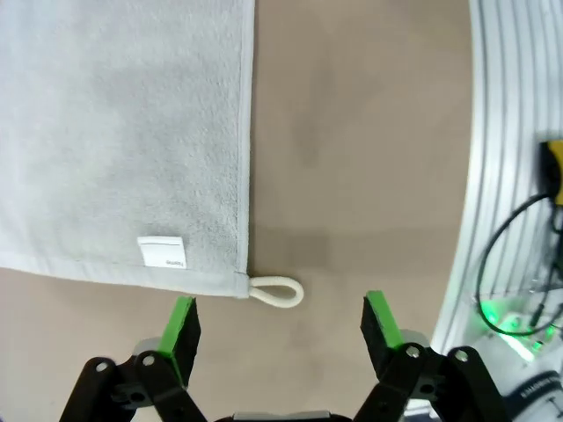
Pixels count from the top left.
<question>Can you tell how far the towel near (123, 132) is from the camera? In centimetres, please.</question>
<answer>Roughly 18.5 cm.</answer>
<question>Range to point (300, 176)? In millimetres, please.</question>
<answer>Roughly 193 mm.</answer>
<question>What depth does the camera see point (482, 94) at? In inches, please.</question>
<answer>Roughly 11.9 in.</answer>
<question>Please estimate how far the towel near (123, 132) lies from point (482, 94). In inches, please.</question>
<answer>Roughly 14.5 in.</answer>
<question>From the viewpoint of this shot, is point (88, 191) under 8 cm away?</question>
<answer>No.</answer>
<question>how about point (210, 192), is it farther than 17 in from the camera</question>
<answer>No.</answer>
